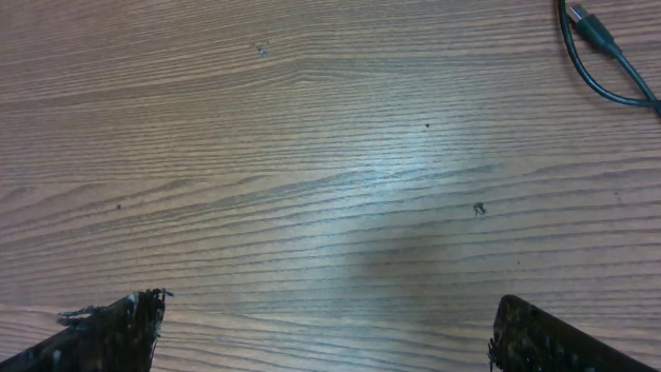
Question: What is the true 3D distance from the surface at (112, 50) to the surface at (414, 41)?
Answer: ~0.296 meters

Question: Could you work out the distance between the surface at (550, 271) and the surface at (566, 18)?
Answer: ~0.191 meters

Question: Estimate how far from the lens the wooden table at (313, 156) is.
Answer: ~0.292 meters

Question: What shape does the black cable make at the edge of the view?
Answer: A curved loop

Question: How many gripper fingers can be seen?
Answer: Two

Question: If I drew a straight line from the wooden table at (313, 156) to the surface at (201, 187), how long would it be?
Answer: ~0.107 meters

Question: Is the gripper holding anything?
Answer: No, there is nothing between the gripper's fingers.

